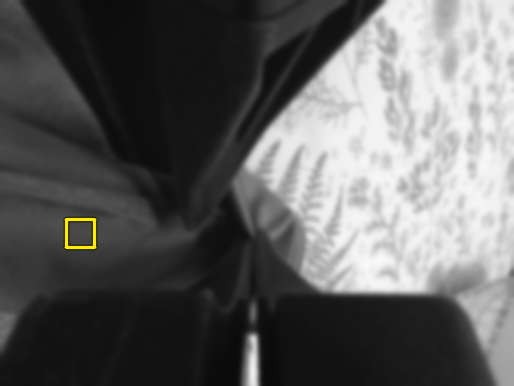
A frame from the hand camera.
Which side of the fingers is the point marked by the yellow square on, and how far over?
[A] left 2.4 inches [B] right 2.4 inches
[A]
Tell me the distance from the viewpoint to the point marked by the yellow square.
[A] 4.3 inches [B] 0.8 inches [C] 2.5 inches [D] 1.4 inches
[A]
